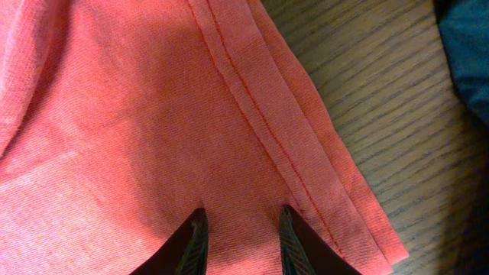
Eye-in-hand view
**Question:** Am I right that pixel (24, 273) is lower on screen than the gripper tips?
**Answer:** Yes.

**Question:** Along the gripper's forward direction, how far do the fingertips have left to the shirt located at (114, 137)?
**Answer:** 1.3 cm more.

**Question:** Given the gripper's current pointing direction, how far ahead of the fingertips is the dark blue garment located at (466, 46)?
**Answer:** Approx. 1.7 cm.

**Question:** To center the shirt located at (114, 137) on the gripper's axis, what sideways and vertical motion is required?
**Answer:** Go 4.9 cm left and 3.1 cm up.

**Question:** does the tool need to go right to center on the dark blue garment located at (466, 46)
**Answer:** yes

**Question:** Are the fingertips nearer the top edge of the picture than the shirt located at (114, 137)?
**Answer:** No.

